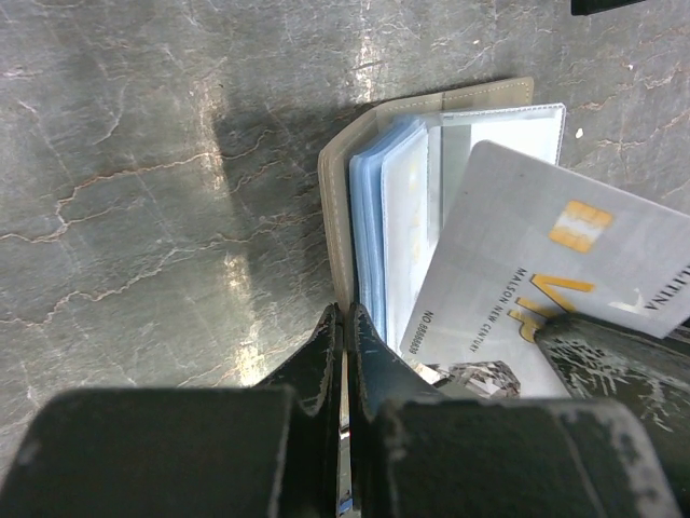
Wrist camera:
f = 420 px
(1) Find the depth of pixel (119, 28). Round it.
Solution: Estimated at 5 in.
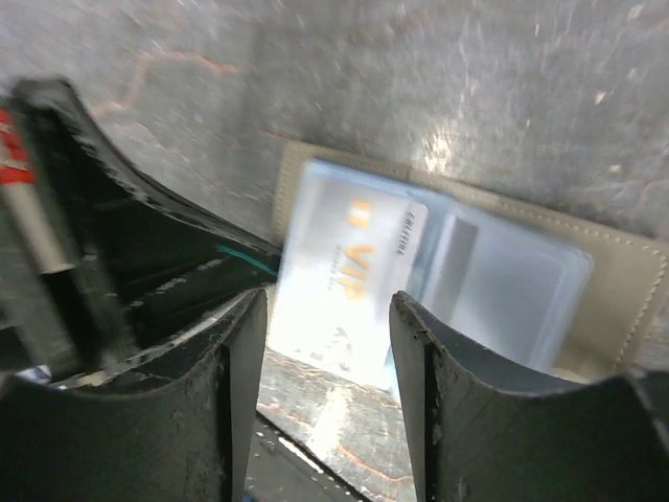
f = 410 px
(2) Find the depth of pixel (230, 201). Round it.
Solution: Estimated at 9 in.
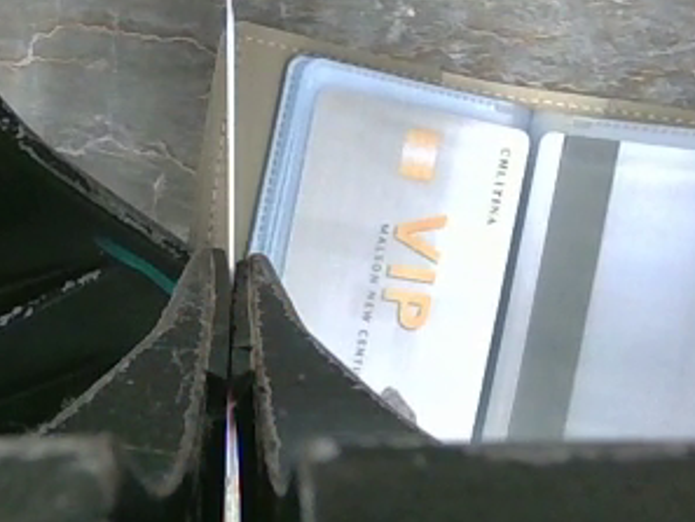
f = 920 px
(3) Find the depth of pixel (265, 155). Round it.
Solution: Estimated at 8 in.
